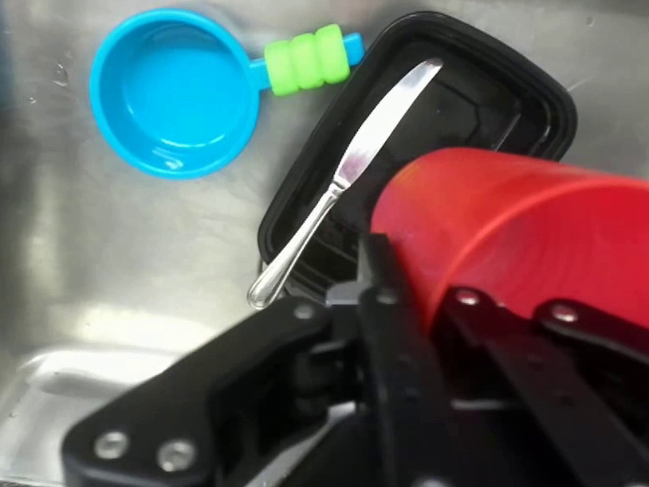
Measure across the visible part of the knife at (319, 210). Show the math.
Actual span ~ 22.8 cm
Edges: (251, 306), (427, 60)
Apparent span = sqrt((427 - 251)**2 + (306 - 60)**2) = 302 px
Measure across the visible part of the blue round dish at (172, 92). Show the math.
Actual span ~ 10.2 cm
Edges: (215, 171), (230, 30)
Apparent span = sqrt((230 - 215)**2 + (171 - 30)**2) = 142 px
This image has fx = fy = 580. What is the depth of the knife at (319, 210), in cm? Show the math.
Depth = focal length * actual span / apparent span = 580 * 22.8 / 302 = 43.8 cm
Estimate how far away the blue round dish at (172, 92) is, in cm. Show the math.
Depth = focal length * actual span / apparent span = 580 * 10.2 / 142 = 41.7 cm
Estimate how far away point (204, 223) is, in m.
0.48
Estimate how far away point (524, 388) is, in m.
0.09
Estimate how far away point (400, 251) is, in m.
0.16
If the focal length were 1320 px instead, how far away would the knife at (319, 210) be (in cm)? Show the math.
Depth = focal length * actual span / apparent span = 1320 * 22.8 / 302 = 99.7 cm
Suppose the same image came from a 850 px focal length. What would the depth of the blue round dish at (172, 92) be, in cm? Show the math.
Depth = focal length * actual span / apparent span = 850 * 10.2 / 142 = 61.1 cm
